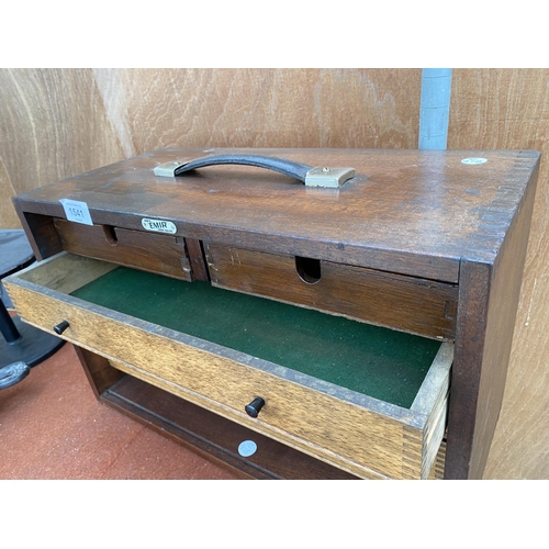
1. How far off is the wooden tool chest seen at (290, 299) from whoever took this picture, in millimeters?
About 506 millimeters.
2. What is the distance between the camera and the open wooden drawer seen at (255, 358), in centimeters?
About 46.2 centimeters.
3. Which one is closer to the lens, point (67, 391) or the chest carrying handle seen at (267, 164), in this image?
The chest carrying handle seen at (267, 164).
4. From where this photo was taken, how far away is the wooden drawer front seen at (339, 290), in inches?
About 18.7 inches.
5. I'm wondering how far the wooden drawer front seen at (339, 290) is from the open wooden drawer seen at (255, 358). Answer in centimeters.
About 7.8 centimeters.
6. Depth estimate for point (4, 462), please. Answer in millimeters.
About 655 millimeters.
